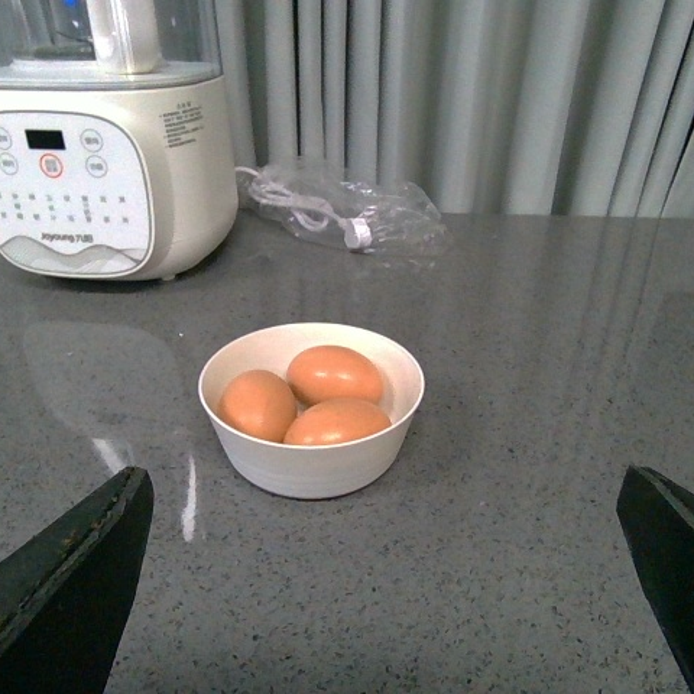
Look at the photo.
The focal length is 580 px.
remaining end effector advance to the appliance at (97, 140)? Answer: 14.7in
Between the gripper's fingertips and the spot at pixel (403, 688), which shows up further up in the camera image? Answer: The gripper's fingertips
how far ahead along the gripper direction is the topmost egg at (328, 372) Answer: 8.0in
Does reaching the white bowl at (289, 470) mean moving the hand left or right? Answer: Left
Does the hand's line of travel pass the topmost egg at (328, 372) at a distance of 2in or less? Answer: No
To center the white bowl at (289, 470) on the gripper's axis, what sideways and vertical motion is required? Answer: 1.0in to the left, 4.5in down
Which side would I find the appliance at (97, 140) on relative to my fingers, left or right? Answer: Left
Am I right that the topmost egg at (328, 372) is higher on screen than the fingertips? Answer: Yes
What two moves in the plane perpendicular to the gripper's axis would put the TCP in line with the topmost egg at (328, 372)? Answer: 0.3in to the left, 4.1in down
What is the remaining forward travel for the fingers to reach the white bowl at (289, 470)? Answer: 5.2in
